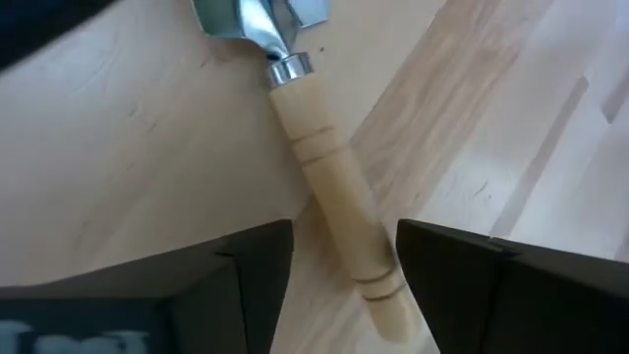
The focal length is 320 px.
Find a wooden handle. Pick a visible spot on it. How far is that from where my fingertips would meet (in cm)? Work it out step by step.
Where the fingertips would meet: at (346, 236), depth ≈ 11.0 cm
Wooden handle: at (330, 166), depth ≈ 10.2 cm
Forward = object depth - fingertip depth = 10.2 - 11.0 = -0.8 cm
Right of the fingertips ≈ -0.6 cm
Down from the fingertips ≈ -2.3 cm
Distance = √(forward² + right² + down²) = √((-0.8)² + (-0.6)² + (-2.3)²) = 2.5 cm
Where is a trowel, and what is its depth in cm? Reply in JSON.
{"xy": [265, 21], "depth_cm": 9.2}
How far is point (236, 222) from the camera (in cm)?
10.7
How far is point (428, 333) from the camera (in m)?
0.08
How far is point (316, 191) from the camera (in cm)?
10.6
